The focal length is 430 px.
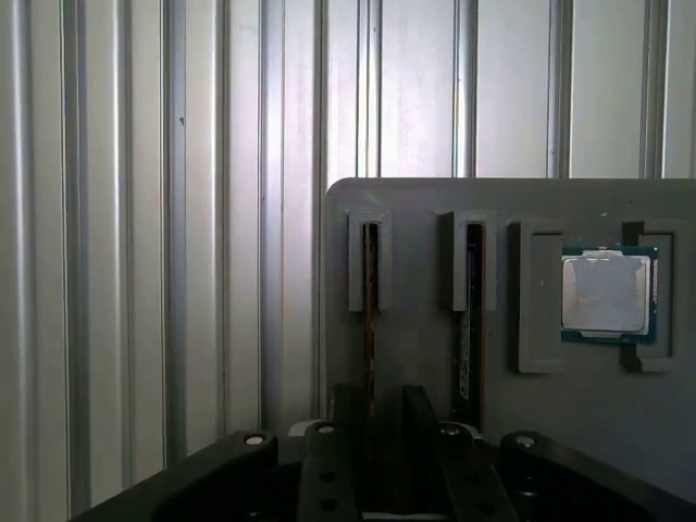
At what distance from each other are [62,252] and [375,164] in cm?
13.4

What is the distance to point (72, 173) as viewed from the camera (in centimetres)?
17.4

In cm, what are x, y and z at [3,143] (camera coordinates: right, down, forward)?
(-14.1, -5.0, 17.3)

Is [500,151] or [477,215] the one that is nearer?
[477,215]

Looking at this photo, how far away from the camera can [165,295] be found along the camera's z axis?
176 mm

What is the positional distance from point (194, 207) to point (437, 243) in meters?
0.099

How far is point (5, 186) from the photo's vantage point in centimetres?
17.4

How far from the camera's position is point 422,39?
0.570 feet

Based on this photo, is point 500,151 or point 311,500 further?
point 500,151

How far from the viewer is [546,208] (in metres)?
0.167

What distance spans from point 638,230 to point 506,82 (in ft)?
0.256

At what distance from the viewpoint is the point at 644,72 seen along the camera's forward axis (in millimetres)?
176

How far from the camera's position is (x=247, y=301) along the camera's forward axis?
0.177 m

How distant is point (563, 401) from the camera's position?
0.562 feet

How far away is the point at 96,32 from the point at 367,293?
0.500 feet

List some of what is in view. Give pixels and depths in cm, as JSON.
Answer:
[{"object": "slotted block", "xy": [370, 245], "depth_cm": 15.4}, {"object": "ram", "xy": [370, 315], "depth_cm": 15.7}, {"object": "grey tray", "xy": [419, 200], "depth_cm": 16.6}, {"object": "ribbed bench", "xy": [164, 218], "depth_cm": 17.5}, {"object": "processor chip", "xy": [608, 295], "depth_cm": 16.2}]

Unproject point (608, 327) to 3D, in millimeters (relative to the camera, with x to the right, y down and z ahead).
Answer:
(99, 24, 163)

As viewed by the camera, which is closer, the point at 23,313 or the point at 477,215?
the point at 477,215
